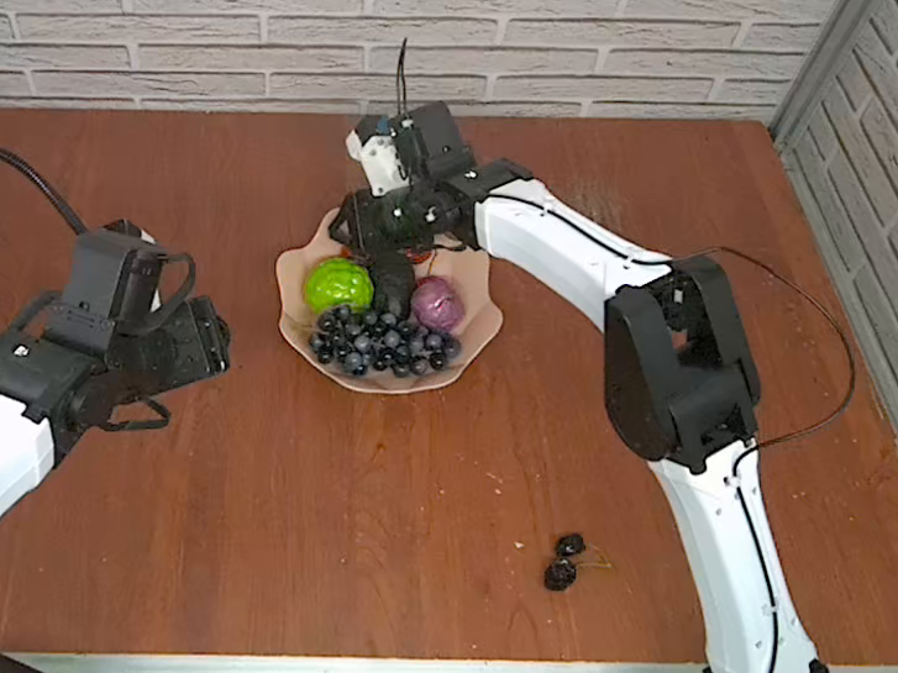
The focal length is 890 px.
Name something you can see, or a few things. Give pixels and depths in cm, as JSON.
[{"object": "dark grape bunch", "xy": [361, 342], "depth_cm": 91.7}, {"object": "dark cherry pair", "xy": [567, 547], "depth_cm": 85.7}]
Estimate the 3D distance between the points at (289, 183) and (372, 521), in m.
0.47
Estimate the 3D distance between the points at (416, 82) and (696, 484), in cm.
72.5
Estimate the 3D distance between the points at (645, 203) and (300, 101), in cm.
48.4
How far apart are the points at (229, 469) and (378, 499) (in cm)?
15.7
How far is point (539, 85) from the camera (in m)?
1.25
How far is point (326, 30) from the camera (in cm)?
117.0
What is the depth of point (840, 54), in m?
1.15
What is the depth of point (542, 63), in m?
1.22
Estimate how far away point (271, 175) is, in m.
1.19
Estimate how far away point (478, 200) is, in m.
0.77
